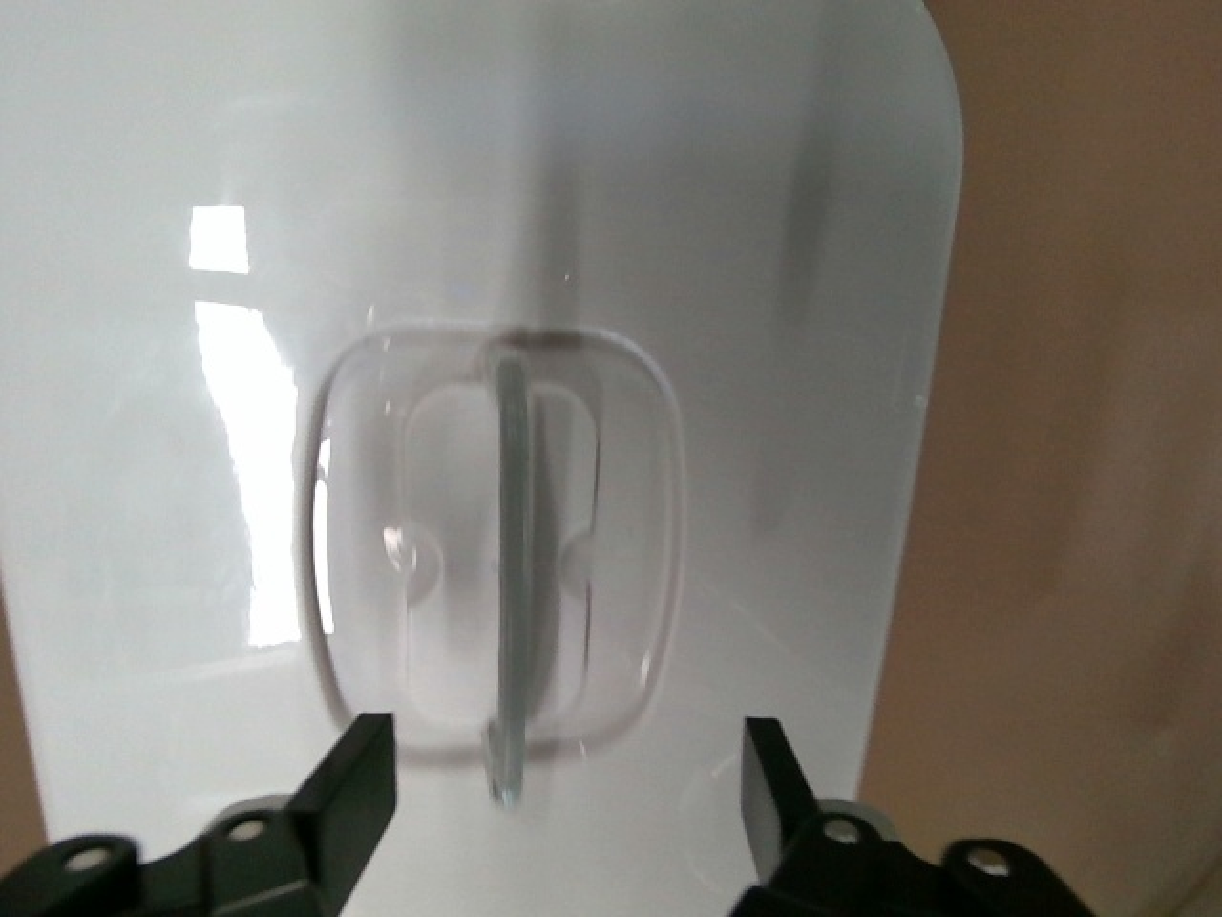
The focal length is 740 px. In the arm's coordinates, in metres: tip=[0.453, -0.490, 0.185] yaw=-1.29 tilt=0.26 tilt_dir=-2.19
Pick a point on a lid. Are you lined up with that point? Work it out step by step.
Lid: pixel (247, 383)
Spot straight below the gripper: (549, 615)
Error right in the picture ≈ -0.075 m
Error up in the picture ≈ 0.075 m
Picture right, in the arm's axes = (cos(yaw), sin(yaw)) = (cos(-1.29), sin(-1.29)) = (0.277, -0.961)
Picture up, in the arm's axes = (-sin(yaw), cos(yaw)) = (0.961, 0.277)
Move = error right × picture right + error up × picture up = -0.075 × (0.277, -0.961) + 0.075 × (0.961, 0.277) = (0.051, 0.093) m
New position = tip + move = (0.453, -0.490) + (0.051, 0.093) = (0.504, -0.397) m
Distance to move = √(0.051² + 0.093²) = 0.106 m
Lined up (within 0.02 m)? 0.106 ≥ 0.02, so no
